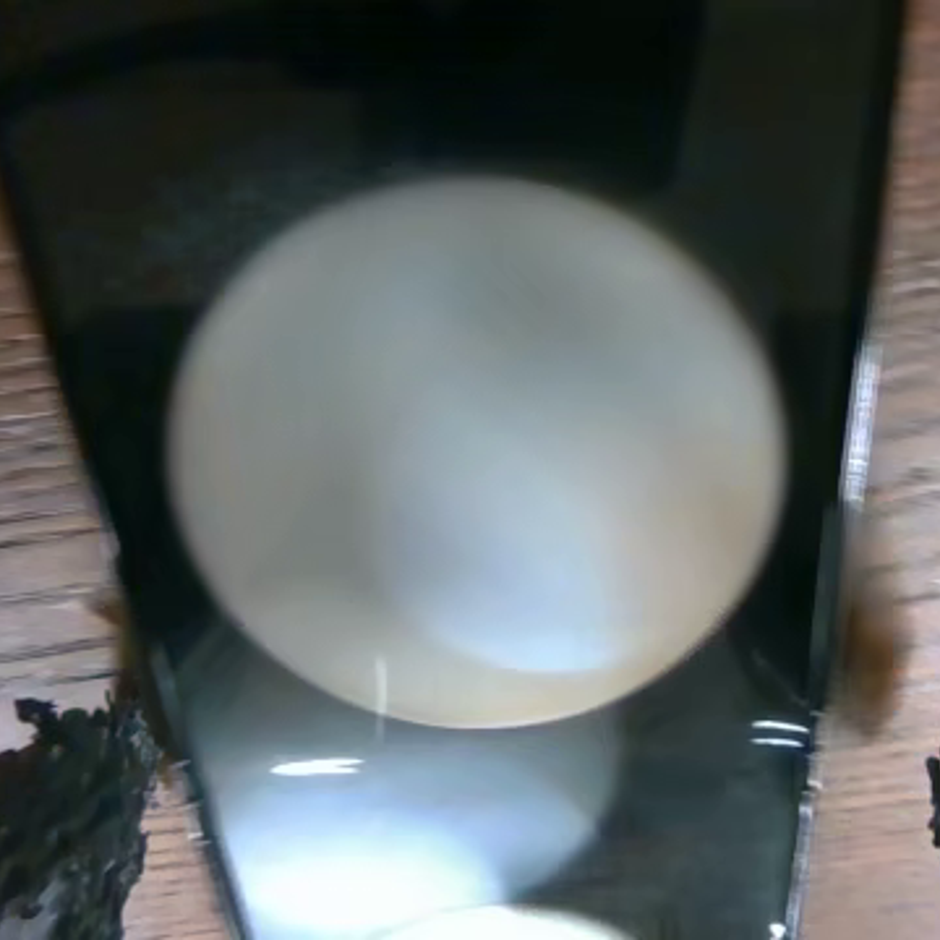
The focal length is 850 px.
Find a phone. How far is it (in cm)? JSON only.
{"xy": [189, 118], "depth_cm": 7.1}
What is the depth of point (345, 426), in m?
0.081
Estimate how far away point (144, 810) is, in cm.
10.2
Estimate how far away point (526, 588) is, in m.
0.088
